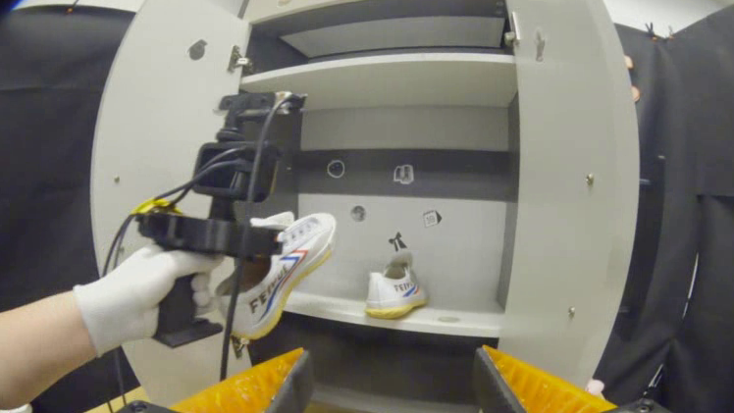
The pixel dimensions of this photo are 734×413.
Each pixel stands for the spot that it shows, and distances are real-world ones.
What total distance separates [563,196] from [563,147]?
0.047m

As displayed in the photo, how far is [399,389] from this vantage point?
0.498 metres

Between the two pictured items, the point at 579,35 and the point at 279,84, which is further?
the point at 279,84

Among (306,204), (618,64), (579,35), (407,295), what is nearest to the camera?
(618,64)

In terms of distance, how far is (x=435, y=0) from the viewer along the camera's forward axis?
44.7cm

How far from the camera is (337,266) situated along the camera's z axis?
772mm

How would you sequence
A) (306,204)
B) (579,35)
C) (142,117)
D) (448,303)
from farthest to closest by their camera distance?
(306,204), (448,303), (142,117), (579,35)

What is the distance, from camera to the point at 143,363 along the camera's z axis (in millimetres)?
303

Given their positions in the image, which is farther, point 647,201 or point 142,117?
point 647,201

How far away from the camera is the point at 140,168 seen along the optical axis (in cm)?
34.2

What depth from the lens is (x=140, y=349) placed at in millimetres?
306

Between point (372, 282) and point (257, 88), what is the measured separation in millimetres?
467

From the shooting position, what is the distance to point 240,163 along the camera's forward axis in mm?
240

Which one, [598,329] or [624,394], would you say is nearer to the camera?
[598,329]

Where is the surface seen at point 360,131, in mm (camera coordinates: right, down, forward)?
(-17, -204, 735)

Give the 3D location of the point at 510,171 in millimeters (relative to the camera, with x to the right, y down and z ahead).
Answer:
(303, -91, 614)

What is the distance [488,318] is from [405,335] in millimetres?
308

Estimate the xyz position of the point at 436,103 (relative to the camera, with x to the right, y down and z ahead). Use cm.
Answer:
(15.1, -26.6, 65.9)

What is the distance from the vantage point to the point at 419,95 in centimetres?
61.1

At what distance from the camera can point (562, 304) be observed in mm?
194

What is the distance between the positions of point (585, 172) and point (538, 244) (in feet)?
0.437

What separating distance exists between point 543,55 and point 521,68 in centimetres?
11.8

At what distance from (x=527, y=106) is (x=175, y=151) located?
492mm
